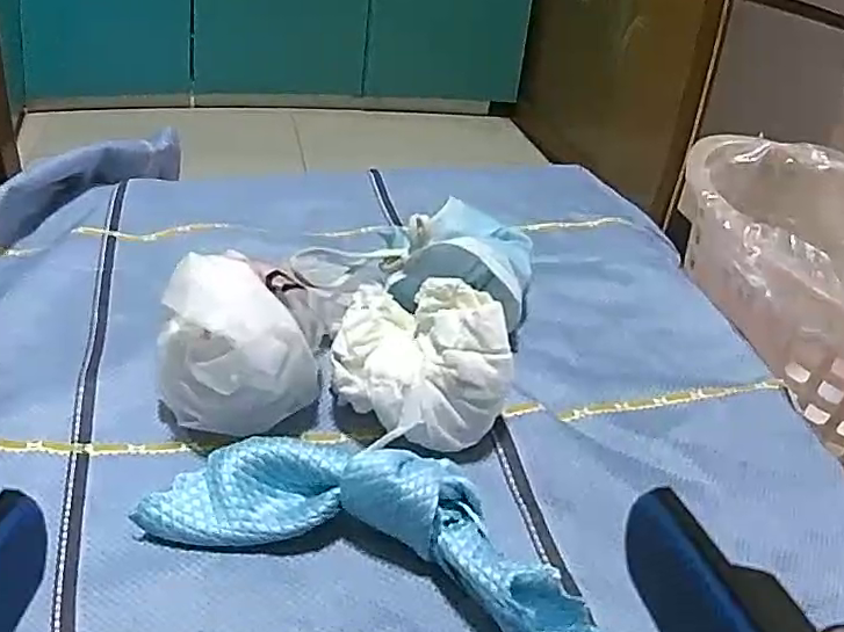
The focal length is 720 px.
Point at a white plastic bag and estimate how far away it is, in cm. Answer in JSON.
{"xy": [235, 363], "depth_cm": 24.5}
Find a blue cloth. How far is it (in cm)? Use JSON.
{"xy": [254, 494], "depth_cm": 23.9}
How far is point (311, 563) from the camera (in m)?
0.229
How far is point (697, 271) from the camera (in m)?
0.384
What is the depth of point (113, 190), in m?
0.432
